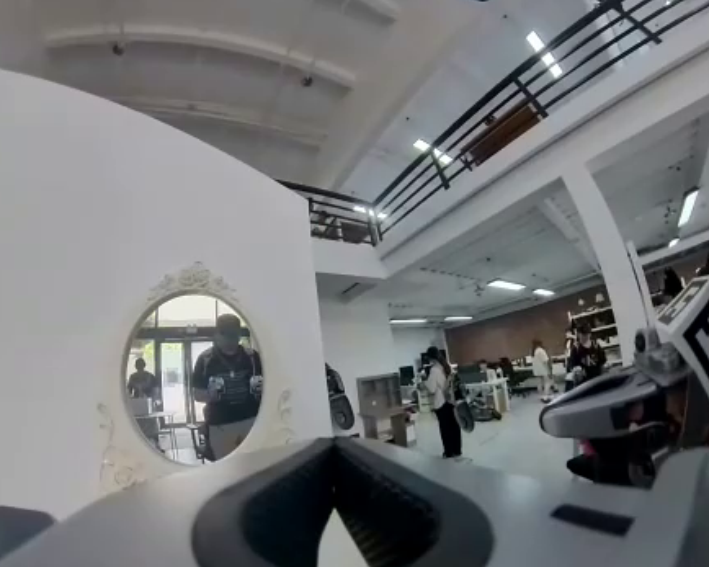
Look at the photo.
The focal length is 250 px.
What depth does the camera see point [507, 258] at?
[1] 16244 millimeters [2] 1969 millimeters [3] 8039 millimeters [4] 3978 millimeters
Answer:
4
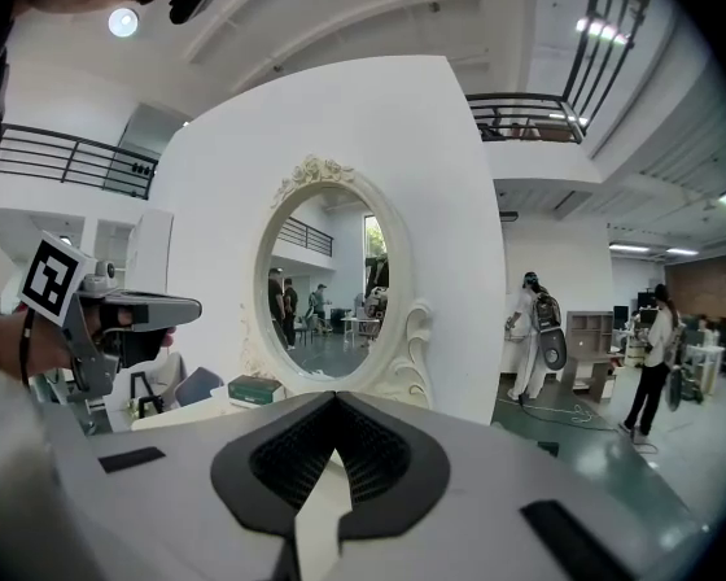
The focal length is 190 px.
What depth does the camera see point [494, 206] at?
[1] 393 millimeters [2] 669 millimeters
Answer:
1
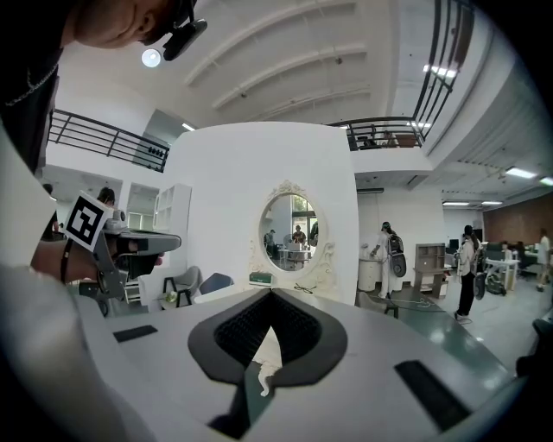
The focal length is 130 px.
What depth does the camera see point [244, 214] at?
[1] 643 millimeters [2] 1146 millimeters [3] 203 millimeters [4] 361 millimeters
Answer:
2
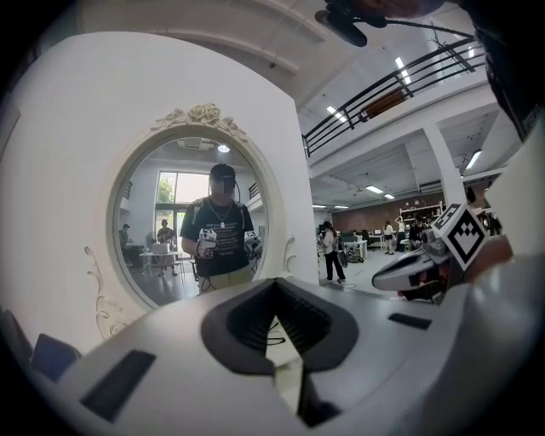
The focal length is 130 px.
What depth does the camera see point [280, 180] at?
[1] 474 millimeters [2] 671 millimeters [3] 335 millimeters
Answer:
1
